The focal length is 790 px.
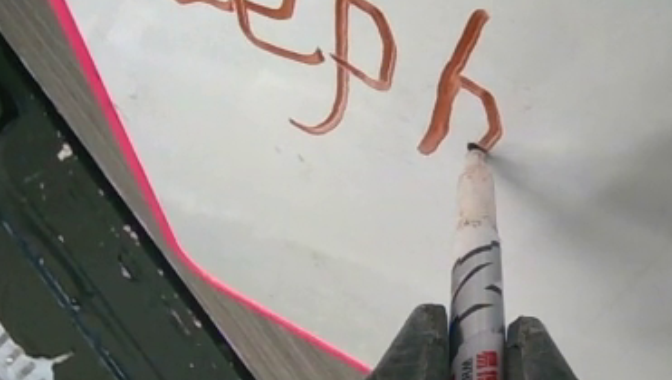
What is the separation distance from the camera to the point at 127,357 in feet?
1.445

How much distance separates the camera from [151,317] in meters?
0.433

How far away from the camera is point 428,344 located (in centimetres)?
12.2

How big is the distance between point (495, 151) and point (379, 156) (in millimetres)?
39

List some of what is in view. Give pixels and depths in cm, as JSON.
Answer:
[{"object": "marker", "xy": [471, 241], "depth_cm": 14.6}]

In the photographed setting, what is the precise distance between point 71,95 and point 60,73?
0.012 m

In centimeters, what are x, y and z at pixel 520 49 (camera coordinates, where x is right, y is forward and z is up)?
(3.6, 15.1, 2.7)

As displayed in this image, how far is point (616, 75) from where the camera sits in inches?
5.53

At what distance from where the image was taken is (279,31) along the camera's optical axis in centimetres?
19.4

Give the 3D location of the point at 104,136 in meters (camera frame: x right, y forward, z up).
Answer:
(-0.114, 0.431, 0.026)

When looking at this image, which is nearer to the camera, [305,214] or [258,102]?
[258,102]

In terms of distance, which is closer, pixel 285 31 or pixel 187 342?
pixel 285 31

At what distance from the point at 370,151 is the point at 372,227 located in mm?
38

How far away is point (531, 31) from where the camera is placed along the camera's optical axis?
14.5cm

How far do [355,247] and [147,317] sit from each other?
208mm

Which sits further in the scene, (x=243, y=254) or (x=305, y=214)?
(x=243, y=254)

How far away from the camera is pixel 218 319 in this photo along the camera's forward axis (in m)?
0.416

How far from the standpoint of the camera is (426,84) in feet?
0.577
